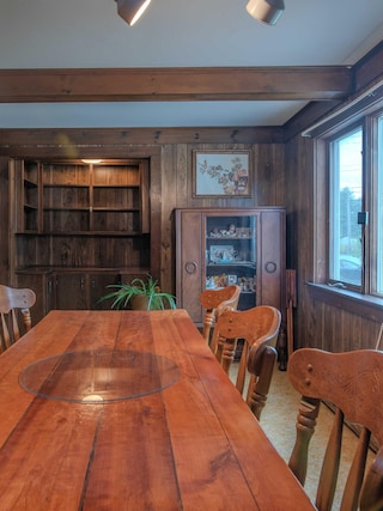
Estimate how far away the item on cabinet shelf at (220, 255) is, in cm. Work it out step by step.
Edge pixels: (209, 254), (235, 254)
True size: about 26.2 cm
Size in pixels = 235 - 209 = 26 px
Focal length: about 380 px
Depth = focal length * true size / size in pixels = 380 * 26.2 / 26 = 382.9 cm
